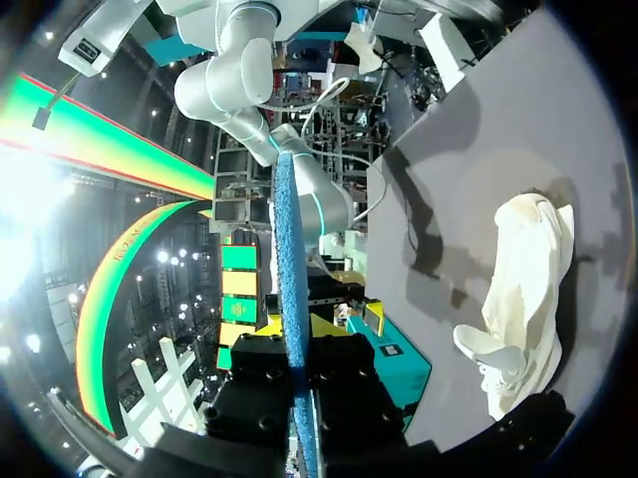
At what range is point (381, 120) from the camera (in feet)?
7.885

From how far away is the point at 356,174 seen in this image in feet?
7.597

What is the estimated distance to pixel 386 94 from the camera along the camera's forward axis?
211.9cm

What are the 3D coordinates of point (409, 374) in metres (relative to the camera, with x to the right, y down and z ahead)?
(0.221, 0.310, 0.367)

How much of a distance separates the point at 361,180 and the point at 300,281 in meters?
2.456

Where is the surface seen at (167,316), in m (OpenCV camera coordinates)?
(-4.267, 2.318, 4.901)

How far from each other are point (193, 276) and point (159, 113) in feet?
17.901

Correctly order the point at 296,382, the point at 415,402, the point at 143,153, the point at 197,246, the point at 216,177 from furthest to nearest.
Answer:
1. the point at 197,246
2. the point at 143,153
3. the point at 216,177
4. the point at 415,402
5. the point at 296,382

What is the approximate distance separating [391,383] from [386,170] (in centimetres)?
68.2

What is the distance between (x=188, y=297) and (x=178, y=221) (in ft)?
8.952

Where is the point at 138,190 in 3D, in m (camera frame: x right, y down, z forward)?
(-4.531, -1.243, 4.026)

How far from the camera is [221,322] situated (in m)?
7.139

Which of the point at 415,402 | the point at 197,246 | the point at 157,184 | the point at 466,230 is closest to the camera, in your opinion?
the point at 466,230

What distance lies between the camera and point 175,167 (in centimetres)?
454.3

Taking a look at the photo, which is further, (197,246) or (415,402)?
(197,246)

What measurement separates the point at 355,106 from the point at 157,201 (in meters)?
5.606

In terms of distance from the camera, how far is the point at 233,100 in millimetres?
291

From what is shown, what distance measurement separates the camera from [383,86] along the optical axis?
2.159m

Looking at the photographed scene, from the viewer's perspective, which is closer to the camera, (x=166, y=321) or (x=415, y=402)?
(x=415, y=402)

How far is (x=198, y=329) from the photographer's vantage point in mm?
6273

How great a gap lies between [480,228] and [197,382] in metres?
7.448

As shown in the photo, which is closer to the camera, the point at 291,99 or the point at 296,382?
the point at 296,382

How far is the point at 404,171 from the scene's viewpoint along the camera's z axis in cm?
57.7
